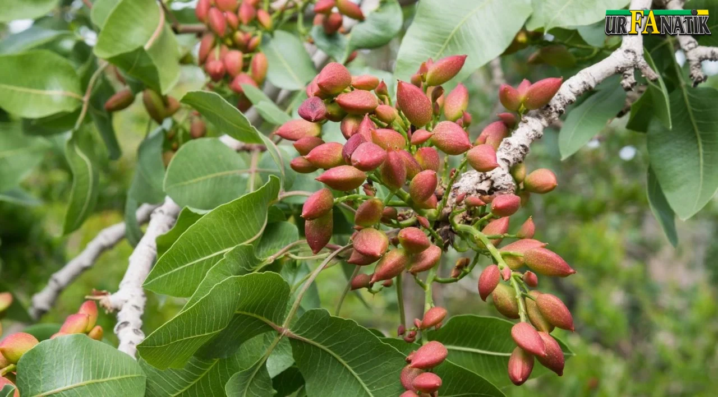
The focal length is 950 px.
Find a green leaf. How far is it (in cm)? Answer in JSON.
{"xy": [219, 315], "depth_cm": 39.7}
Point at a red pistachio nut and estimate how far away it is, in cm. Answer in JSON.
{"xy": [343, 178], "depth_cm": 41.3}
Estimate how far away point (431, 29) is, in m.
0.54
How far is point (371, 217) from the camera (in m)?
0.42
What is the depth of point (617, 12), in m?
0.52
